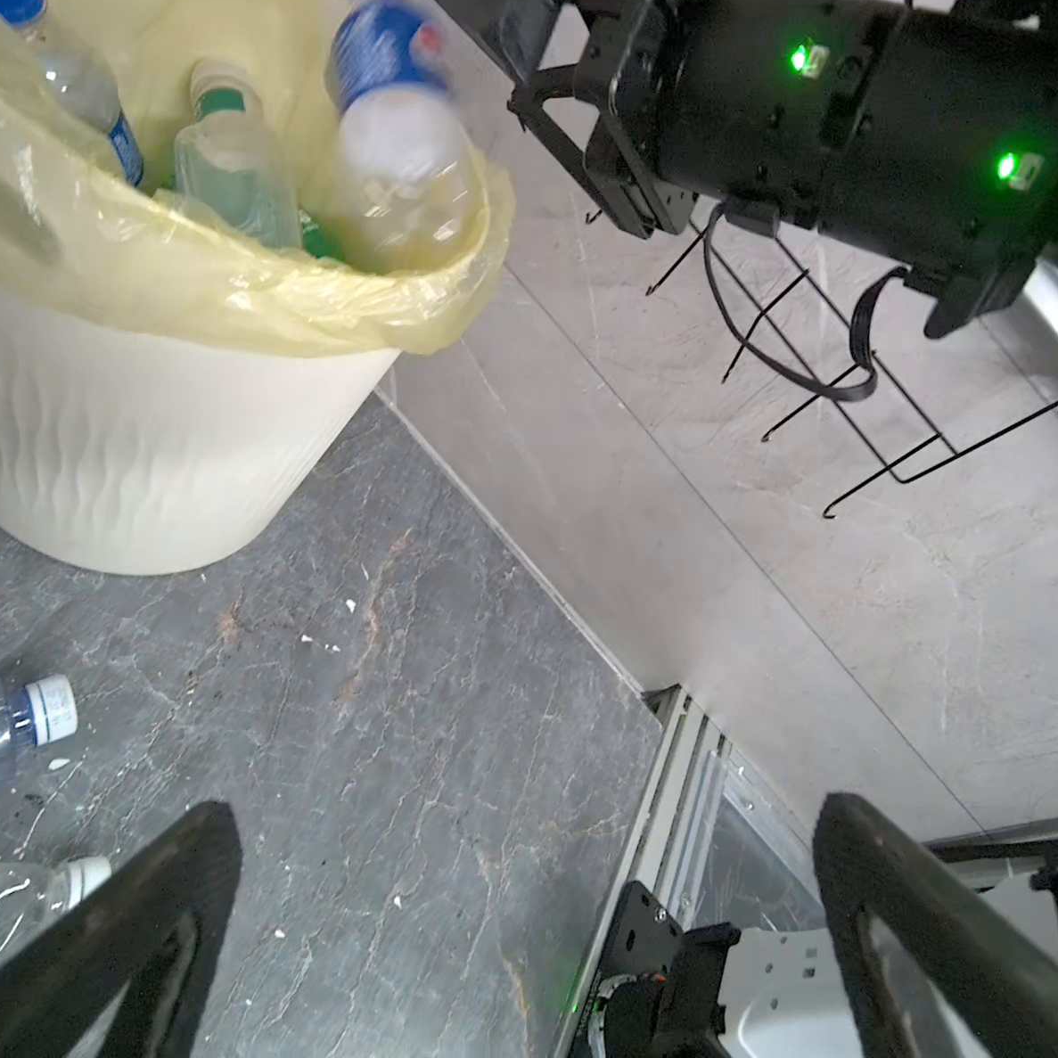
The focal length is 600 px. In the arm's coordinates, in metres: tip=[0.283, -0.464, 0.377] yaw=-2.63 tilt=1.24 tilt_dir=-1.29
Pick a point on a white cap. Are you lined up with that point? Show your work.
White cap: at (53, 692)
Going straight down, the gripper lands at: (146, 989)
Offset right in the picture: about -0.096 m
Offset up in the picture: about 0.116 m
Picture right, in the arm's axes = (cos(yaw), sin(yaw)) = (cos(-2.63), sin(-2.63)) = (-0.872, -0.490)
Picture up, in the arm's axes = (-sin(yaw), cos(yaw)) = (0.490, -0.872)
Move = offset right * picture right + offset up * picture up = -0.096 * (-0.872, -0.490) + 0.116 * (0.490, -0.872) = (0.141, -0.054) m
New position = tip + move = (0.283, -0.464) + (0.141, -0.054) = (0.424, -0.518) m
Distance to move = sqrt(0.141^2 + (-0.054)^2) = 0.151 m
Lined up (within 0.02 m)? 0.151 >= 0.02, so no
